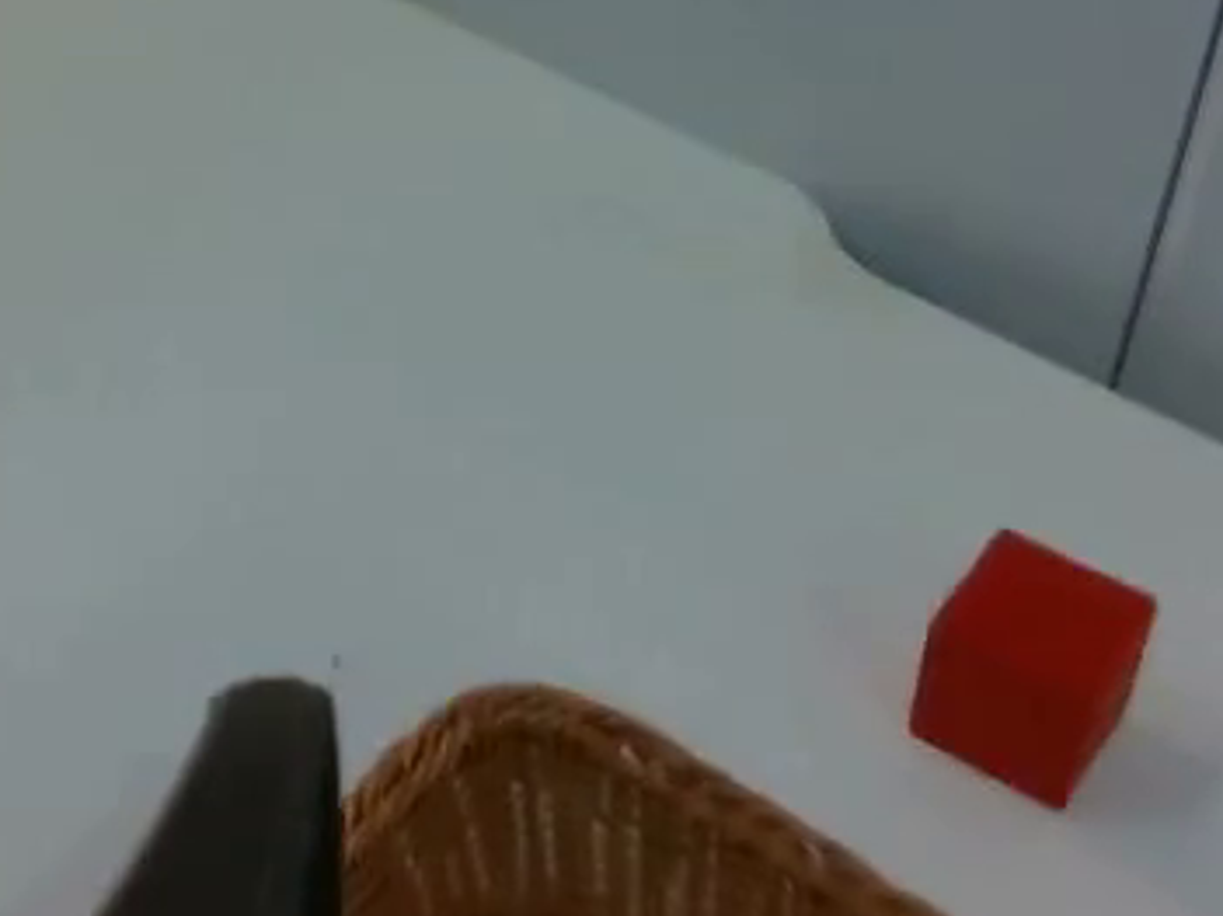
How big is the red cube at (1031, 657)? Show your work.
Physical size: about 6.7 cm
Edge pixels: (976, 769), (1079, 563)
Size in the image = sqrt((1079 - 976)^2 + (769 - 563)^2) = 230 px
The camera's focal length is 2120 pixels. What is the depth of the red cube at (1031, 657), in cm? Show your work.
Depth = focal length * physical size / size in the image = 2120 * 6.7 / 230 = 61.8 cm
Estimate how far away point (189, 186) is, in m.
0.853
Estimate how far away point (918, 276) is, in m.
0.837
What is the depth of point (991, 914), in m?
0.586
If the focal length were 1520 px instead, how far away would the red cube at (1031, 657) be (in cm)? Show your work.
Depth = focal length * physical size / size in the image = 1520 * 6.7 / 230 = 44.3 cm
